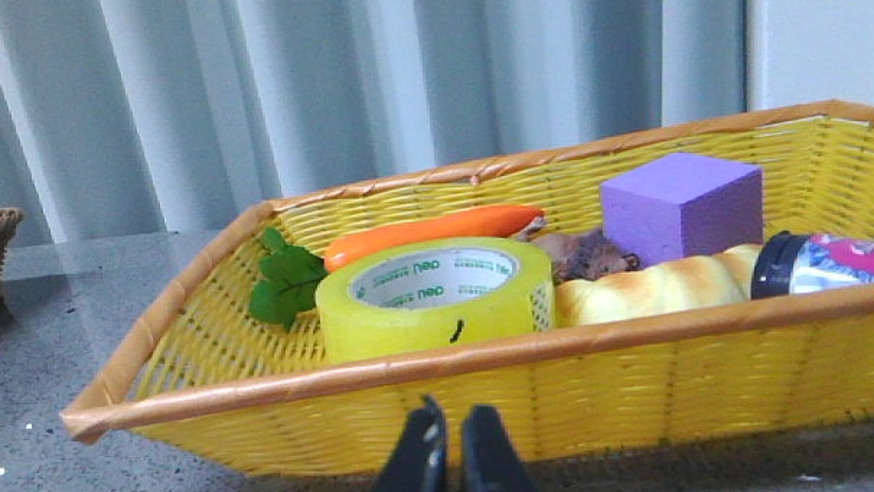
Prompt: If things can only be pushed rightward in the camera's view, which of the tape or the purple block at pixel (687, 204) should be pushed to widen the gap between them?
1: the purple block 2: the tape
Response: 1: the purple block

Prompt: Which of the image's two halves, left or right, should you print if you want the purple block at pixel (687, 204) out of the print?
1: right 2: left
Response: 2: left

